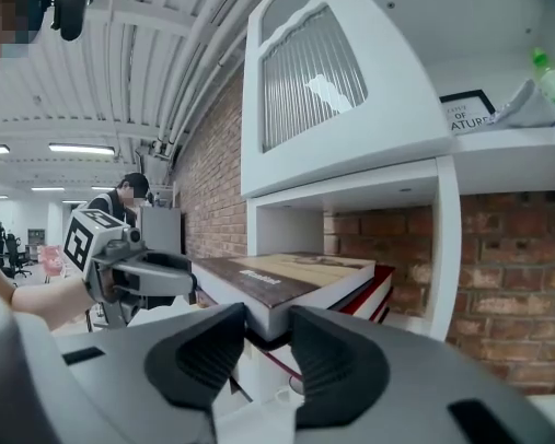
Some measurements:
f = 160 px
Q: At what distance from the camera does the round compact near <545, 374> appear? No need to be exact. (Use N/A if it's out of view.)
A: N/A
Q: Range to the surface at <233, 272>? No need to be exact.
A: 14 centimeters
